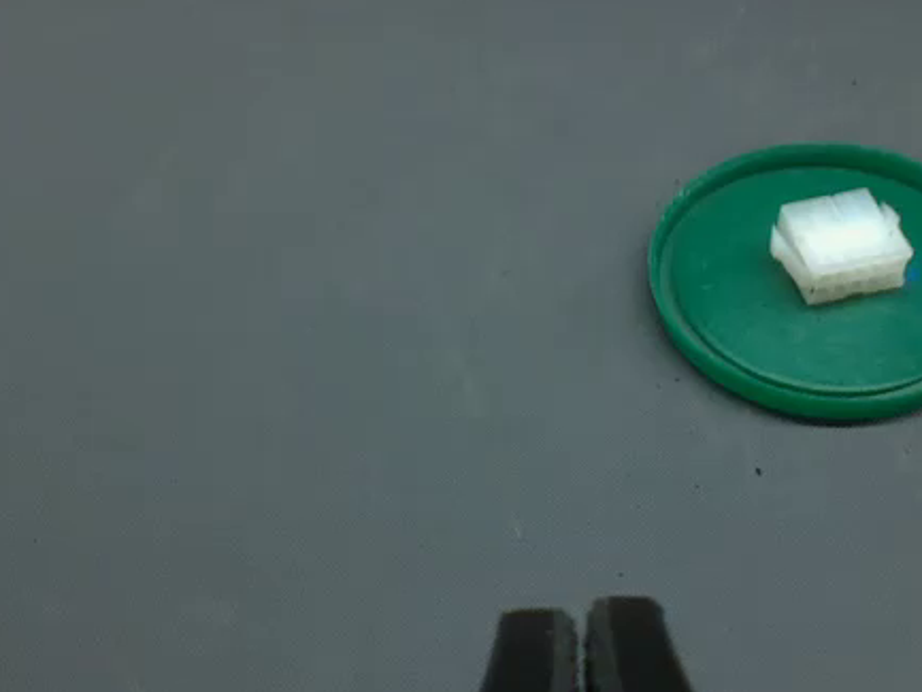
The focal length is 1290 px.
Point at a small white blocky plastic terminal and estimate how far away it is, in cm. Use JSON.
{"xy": [842, 245], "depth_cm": 30.5}
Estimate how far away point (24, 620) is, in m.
0.274
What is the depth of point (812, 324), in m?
0.303
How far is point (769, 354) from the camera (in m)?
0.298
